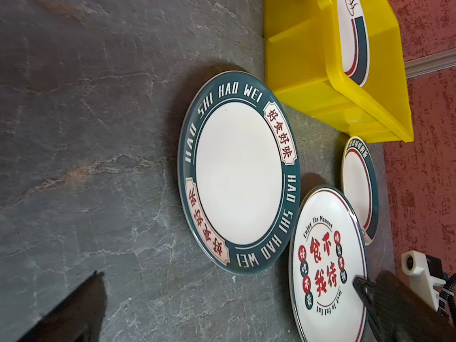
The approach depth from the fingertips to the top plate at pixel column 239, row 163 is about 6.8 in.
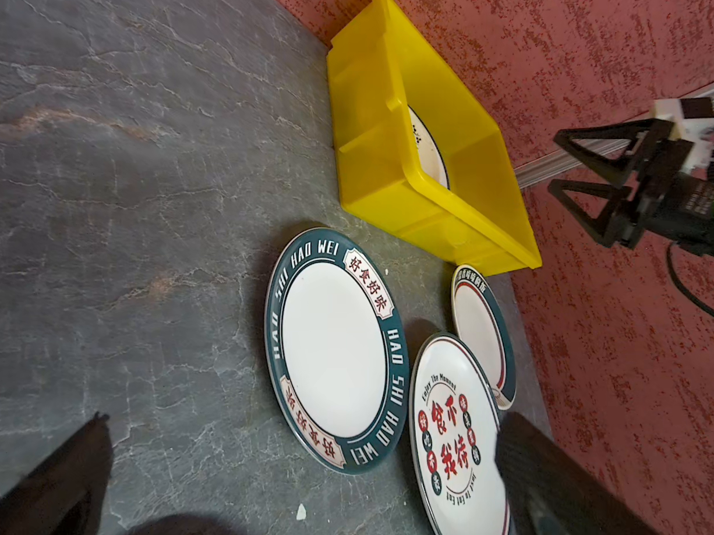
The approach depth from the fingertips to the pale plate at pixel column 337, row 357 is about 7.1 in.
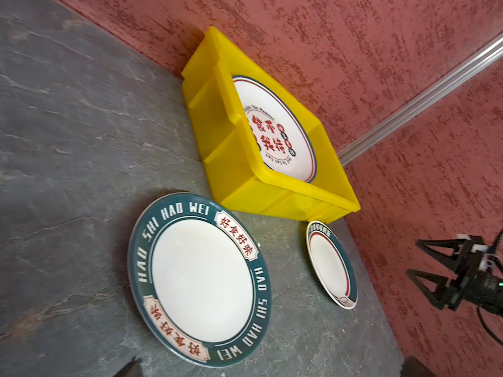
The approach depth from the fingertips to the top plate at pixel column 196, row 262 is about 7.1 in.
